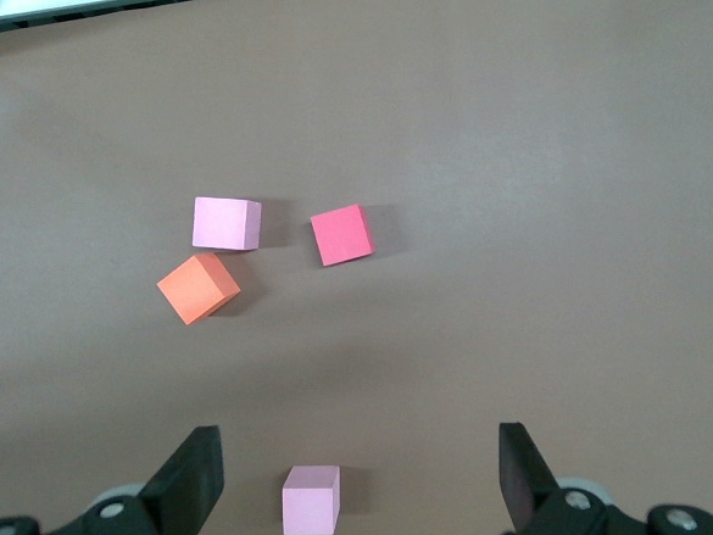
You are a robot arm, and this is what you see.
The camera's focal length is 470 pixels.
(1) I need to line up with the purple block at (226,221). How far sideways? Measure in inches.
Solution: Left by 7.2 in.
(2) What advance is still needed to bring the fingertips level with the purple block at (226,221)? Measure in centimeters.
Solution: 40.1 cm.
